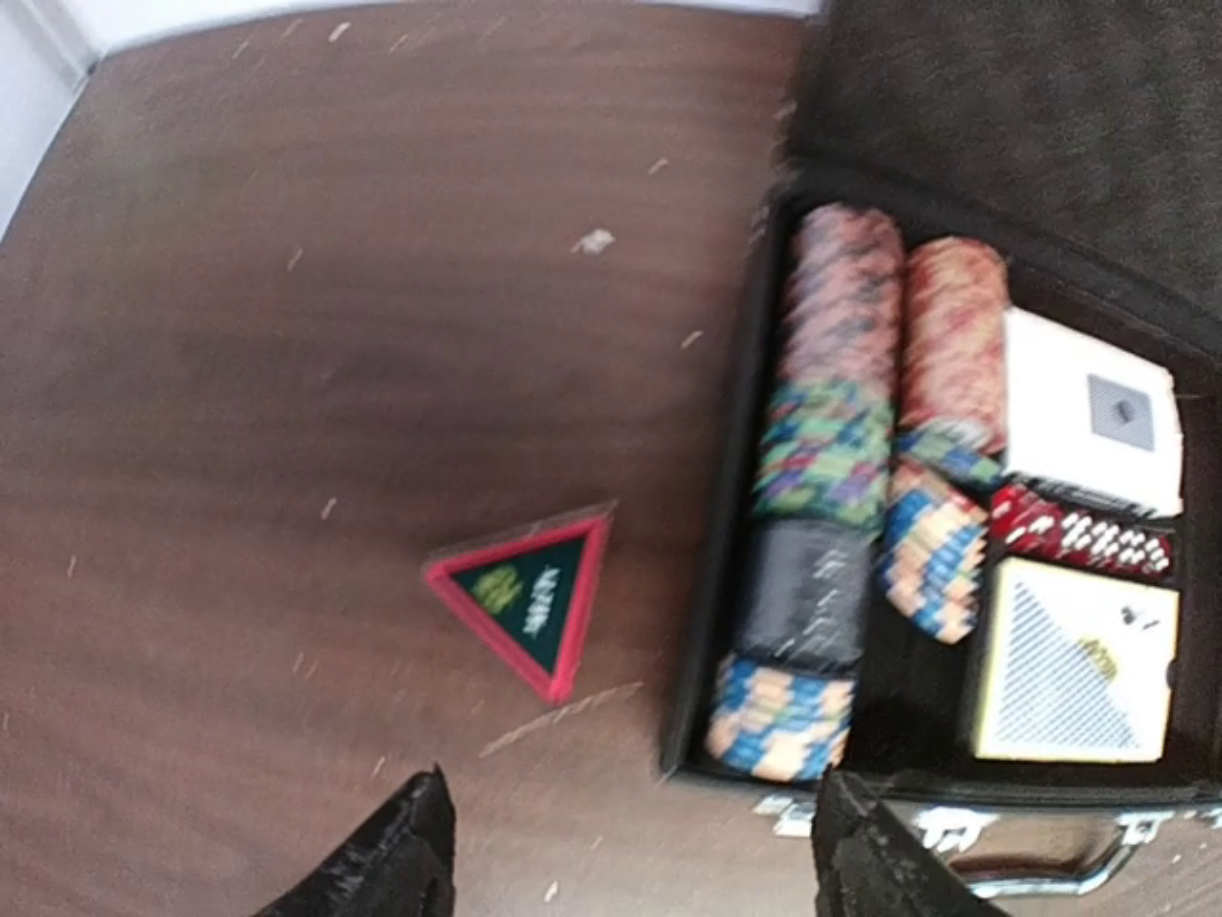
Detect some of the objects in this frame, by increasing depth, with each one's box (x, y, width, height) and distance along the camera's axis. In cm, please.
1. poker chip: [705, 655, 150, 128], 16.2 cm
2. poker chip: [878, 458, 109, 186], 17.7 cm
3. black poker case: [661, 139, 561, 675], 18.2 cm
4. poker chip: [901, 237, 107, 216], 19.7 cm
5. red green triangular token: [424, 506, 187, 197], 20.6 cm

